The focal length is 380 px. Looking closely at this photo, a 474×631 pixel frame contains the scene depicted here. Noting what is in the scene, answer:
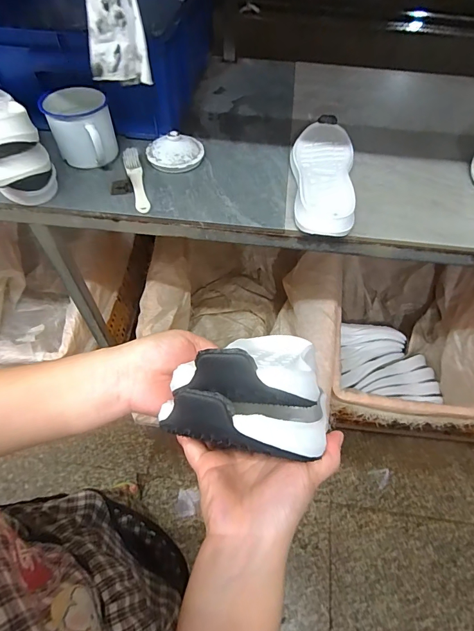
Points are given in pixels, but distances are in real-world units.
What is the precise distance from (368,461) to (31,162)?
1.31 metres

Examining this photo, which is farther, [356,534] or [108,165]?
[356,534]

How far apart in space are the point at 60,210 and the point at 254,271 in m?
0.75

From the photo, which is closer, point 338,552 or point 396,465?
point 338,552

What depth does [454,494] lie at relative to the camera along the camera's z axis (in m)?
1.28

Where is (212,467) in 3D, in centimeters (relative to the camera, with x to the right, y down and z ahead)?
(-1.8, 11.5, 28.6)

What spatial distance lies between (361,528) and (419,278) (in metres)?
0.85

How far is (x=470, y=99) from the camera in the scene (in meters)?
0.87

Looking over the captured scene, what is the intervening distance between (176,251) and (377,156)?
50.4 centimetres

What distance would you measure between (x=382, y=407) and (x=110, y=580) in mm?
743

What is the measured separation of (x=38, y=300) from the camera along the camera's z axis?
147.4 centimetres

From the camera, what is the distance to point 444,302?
1243 mm

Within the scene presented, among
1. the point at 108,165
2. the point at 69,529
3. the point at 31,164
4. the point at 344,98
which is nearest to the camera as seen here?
the point at 69,529

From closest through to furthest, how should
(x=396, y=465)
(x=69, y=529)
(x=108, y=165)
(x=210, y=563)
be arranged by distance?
(x=210, y=563) < (x=69, y=529) < (x=108, y=165) < (x=396, y=465)

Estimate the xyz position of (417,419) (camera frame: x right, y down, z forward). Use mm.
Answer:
(458, 263, 950)

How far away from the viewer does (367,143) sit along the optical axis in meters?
0.80

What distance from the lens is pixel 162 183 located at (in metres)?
0.66

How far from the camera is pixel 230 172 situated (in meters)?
0.69

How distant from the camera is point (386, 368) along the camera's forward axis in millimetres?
1235

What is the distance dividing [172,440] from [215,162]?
1006mm

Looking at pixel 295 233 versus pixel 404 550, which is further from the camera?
pixel 404 550

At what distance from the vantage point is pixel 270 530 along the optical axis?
9.58 inches

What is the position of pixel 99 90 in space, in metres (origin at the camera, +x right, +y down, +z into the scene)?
(-0.233, -0.382, 0.649)
